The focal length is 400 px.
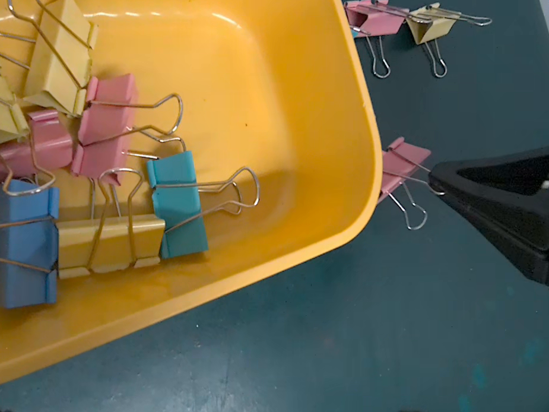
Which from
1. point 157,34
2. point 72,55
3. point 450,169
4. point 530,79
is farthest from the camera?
point 530,79

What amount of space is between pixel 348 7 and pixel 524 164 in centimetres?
16.4

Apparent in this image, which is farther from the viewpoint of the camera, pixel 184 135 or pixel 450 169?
pixel 450 169

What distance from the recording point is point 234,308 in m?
0.235

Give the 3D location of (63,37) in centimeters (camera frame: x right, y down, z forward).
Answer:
(-10.3, -7.7, 17.9)

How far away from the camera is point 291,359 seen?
25.3cm

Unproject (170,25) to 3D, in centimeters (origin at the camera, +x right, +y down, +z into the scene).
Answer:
(-6.3, -10.2, 23.3)

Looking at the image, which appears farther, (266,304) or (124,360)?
(266,304)

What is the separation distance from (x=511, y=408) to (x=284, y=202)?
0.272 metres

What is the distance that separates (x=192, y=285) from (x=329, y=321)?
0.139 meters

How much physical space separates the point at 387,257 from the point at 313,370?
0.101 metres

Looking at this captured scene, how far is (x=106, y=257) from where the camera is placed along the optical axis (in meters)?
0.182

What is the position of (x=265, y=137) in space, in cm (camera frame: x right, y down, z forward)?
(-0.8, -4.2, 26.2)

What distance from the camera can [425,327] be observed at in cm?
32.8

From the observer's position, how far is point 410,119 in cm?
35.9

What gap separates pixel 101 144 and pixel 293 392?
17.8 centimetres

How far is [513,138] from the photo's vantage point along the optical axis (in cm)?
44.7

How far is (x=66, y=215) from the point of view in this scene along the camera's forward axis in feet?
0.591

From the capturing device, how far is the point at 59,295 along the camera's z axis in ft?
0.560

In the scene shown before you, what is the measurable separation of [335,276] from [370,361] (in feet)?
0.198

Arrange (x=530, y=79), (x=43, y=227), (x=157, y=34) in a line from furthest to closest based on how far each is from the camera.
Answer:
(x=530, y=79)
(x=157, y=34)
(x=43, y=227)

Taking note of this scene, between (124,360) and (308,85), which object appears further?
(308,85)

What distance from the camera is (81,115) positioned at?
18.7cm
